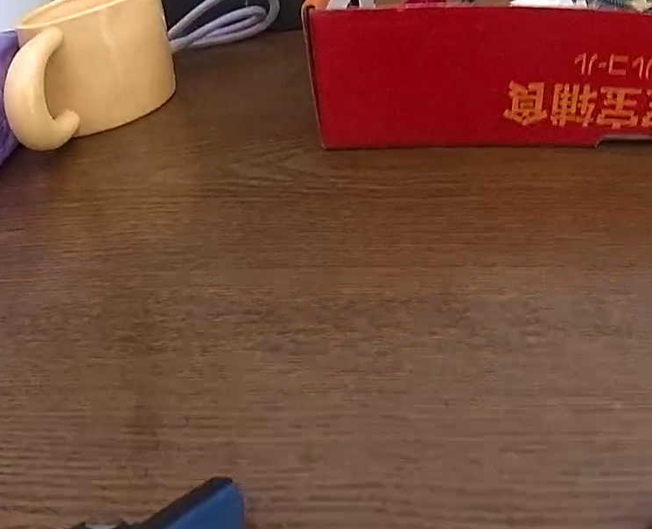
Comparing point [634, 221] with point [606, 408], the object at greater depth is point [634, 221].
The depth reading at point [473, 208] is 25 cm.
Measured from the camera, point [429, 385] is 18 cm away.
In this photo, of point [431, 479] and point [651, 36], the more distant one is point [651, 36].
